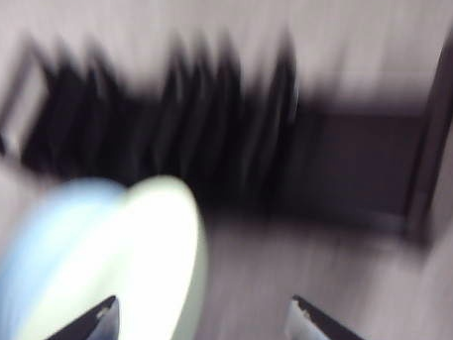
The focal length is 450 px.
Does the rack @ (357, 171) appear on the left or right relative to the tool tip?

Right.

the depth at the rack @ (357, 171), in centimetres?

Approximately 34.0 centimetres.

